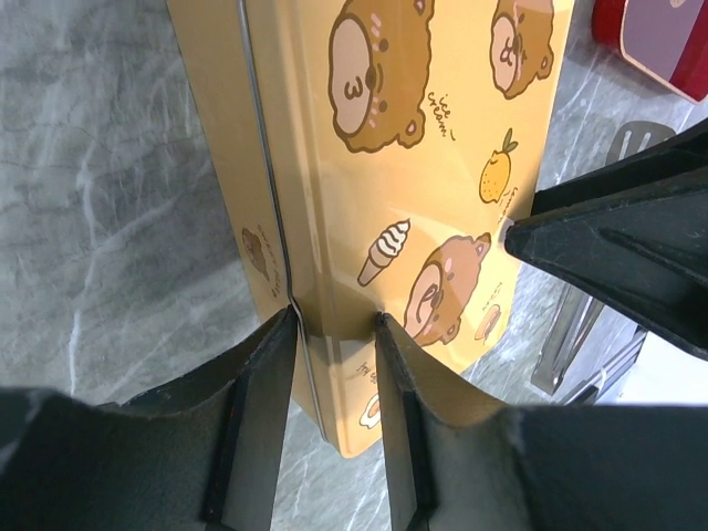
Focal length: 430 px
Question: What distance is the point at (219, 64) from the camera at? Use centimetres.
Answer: 11.3

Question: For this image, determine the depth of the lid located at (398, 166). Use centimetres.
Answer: 12.3

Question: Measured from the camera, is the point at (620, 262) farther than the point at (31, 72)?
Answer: Yes

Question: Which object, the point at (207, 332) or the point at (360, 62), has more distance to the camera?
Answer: point at (207, 332)

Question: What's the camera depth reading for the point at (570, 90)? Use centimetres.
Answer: 28.1

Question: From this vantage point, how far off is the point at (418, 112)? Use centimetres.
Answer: 11.9

